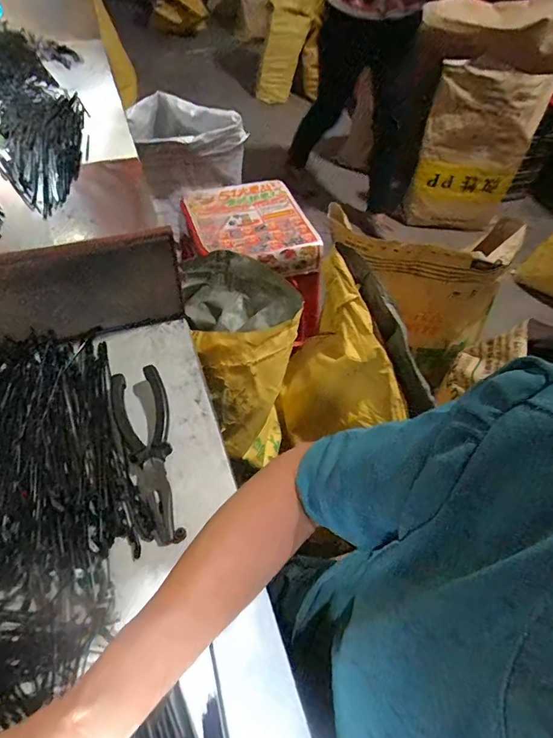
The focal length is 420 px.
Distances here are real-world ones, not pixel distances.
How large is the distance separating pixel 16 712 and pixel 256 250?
0.89m

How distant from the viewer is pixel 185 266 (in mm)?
781

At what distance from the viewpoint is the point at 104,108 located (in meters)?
0.84

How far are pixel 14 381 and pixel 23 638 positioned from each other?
23.5 cm

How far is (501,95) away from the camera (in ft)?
4.55

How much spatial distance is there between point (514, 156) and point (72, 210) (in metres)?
1.73

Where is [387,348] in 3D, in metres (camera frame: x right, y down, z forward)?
(0.197, -0.036, 0.743)

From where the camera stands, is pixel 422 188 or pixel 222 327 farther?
pixel 422 188

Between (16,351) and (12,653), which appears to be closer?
(12,653)

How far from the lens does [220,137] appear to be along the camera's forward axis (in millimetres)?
1205

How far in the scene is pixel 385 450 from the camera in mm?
275

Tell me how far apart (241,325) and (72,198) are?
330mm

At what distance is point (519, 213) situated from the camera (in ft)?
7.01

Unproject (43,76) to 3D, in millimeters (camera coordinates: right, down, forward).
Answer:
(-507, -636, 914)

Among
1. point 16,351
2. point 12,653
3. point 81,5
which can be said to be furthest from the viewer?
point 81,5

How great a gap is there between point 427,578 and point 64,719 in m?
0.20

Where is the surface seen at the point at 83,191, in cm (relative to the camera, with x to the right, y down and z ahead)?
(-30.3, -27.9, 65.9)

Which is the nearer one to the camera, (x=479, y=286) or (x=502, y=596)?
(x=502, y=596)

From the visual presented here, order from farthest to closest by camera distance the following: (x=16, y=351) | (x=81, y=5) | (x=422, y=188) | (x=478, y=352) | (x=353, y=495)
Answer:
(x=422, y=188) → (x=81, y=5) → (x=478, y=352) → (x=16, y=351) → (x=353, y=495)

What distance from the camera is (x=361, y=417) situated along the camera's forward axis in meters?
0.80

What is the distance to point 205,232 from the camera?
1.02m

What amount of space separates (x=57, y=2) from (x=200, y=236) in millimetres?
834

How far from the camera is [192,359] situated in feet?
1.58
